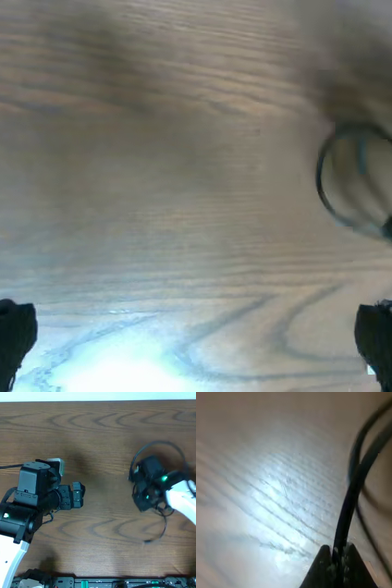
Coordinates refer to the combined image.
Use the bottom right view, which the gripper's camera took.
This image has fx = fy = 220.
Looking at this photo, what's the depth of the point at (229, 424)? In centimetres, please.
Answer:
16.6 cm, roughly.
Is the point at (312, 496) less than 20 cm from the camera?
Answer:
Yep.
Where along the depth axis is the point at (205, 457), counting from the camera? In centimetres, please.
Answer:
17.9 cm or so.
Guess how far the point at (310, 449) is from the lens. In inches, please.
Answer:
Somewhere near 6.1 in.
